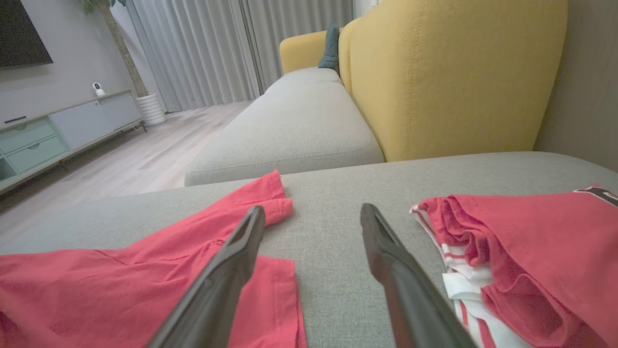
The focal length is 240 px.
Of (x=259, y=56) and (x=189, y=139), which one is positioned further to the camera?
(x=259, y=56)

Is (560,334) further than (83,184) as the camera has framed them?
No

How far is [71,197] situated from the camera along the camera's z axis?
1.496 m

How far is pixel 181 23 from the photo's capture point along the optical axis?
3.155 m

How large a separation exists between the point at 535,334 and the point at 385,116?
543 millimetres

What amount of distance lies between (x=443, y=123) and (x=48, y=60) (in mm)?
3208

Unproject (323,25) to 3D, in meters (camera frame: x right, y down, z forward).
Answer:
(0.191, -2.255, 3.158)

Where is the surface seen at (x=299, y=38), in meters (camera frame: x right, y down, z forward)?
(-0.105, -1.641, 2.492)

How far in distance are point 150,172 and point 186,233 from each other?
169.1 centimetres

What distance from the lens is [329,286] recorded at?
21.5cm

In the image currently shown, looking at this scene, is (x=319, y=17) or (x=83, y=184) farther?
(x=319, y=17)

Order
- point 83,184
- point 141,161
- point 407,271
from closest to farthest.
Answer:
1. point 407,271
2. point 83,184
3. point 141,161

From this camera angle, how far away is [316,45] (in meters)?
2.431

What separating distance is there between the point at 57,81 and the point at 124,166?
1.269 meters

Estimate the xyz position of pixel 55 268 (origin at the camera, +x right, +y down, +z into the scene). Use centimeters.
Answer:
(-24.2, 7.1, 21.4)

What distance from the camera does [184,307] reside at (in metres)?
0.062

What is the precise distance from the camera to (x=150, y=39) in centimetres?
325.8

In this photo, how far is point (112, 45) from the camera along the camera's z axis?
2730 millimetres

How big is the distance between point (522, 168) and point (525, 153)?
90mm

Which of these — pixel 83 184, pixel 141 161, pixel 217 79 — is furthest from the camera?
pixel 217 79

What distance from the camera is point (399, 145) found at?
55.6cm

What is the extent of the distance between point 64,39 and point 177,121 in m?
1.291

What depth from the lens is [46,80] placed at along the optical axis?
200.5 centimetres
